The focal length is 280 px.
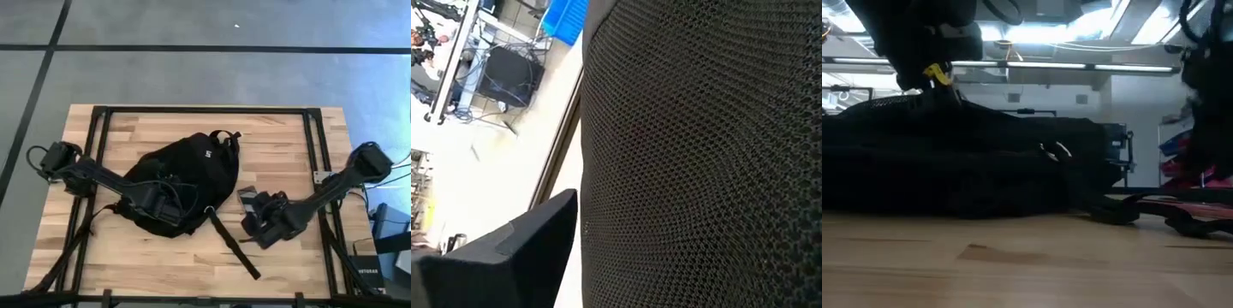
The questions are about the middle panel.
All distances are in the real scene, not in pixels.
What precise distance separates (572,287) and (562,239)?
29.7 centimetres

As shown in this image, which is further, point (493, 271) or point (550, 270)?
point (550, 270)

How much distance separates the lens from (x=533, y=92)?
2.934 meters

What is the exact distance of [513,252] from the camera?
6.0 cm

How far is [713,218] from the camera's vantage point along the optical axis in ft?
0.262

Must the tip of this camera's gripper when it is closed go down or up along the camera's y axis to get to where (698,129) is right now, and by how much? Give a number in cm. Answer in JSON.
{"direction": "up", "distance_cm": 2.8}

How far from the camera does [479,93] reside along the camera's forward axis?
2.796 meters

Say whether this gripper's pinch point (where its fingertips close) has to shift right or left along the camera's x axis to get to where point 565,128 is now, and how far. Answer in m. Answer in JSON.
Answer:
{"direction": "left", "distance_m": 0.096}

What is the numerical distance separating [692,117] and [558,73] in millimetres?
2713

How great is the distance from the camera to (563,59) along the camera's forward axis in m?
2.608

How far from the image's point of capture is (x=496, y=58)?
2718 millimetres

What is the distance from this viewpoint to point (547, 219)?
78mm

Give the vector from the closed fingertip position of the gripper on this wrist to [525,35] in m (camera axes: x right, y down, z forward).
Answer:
(-1.017, -1.328, 2.963)

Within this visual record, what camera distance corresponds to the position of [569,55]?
2.520 m

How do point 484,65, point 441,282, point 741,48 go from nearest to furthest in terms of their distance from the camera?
point 441,282 < point 741,48 < point 484,65

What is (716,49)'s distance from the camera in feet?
0.286

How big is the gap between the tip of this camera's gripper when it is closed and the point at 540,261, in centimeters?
5.0

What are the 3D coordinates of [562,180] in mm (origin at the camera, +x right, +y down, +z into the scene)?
(-86, 43, 439)

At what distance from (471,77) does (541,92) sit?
2.549 ft

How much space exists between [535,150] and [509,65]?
3.087 ft

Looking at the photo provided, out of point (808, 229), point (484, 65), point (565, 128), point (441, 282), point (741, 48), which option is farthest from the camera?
point (484, 65)

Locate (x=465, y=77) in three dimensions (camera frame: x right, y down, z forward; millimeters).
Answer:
(-1590, -806, 2929)

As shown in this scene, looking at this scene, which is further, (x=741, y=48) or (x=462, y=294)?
(x=741, y=48)

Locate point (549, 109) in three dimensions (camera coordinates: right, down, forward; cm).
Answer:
(-61.5, -41.1, 255.4)

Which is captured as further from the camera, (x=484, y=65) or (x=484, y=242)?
(x=484, y=65)

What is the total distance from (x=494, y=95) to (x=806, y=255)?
10.233 ft

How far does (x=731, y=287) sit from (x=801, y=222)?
0.088 ft
